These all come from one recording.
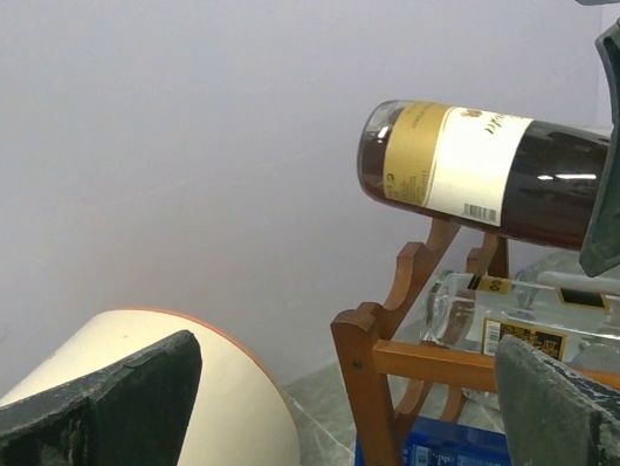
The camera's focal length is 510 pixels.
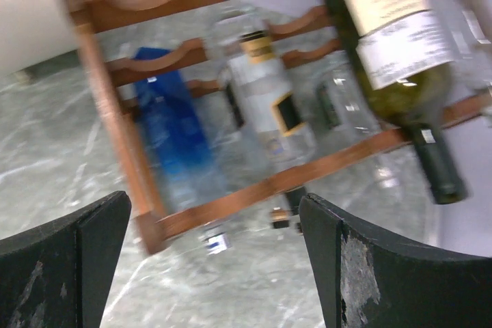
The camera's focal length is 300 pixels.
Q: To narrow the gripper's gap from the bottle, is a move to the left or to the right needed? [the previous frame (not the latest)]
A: Right.
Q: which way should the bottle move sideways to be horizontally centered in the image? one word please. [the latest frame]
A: Left.
